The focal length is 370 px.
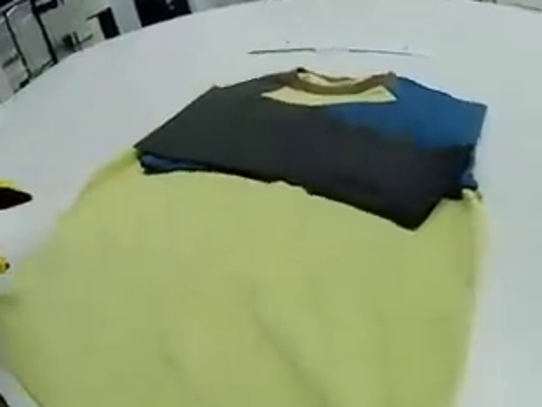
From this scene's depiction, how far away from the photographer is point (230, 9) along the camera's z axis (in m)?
1.128

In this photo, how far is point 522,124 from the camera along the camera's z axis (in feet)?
0.954

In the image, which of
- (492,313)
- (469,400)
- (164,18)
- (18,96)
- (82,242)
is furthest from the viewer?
(164,18)

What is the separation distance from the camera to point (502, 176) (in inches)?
9.40

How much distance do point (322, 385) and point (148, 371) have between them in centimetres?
9.7

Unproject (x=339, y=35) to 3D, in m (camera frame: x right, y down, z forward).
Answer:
(0.112, -0.301, 0.591)

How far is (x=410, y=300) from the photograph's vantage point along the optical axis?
17.7 cm

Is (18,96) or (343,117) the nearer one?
(343,117)

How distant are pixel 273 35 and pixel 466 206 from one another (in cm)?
57.8

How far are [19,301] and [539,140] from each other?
1.582ft

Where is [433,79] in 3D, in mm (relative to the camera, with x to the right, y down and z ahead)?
(187, -156, 390)

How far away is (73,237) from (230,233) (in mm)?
160

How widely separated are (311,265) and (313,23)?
651 millimetres

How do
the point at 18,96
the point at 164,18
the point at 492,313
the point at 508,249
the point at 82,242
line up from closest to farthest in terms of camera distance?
the point at 492,313, the point at 508,249, the point at 82,242, the point at 18,96, the point at 164,18

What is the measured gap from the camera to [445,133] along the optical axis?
0.285 m

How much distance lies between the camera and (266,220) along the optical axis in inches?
9.88

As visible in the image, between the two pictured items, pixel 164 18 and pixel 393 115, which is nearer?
pixel 393 115

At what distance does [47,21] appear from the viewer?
516.9 cm

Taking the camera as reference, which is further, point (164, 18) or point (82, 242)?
point (164, 18)

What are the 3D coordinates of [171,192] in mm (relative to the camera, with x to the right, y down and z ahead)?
(-86, -12, 308)

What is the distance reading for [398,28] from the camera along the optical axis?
23.29 inches

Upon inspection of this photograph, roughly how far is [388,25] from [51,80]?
1230 mm

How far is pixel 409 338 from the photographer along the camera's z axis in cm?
16.1
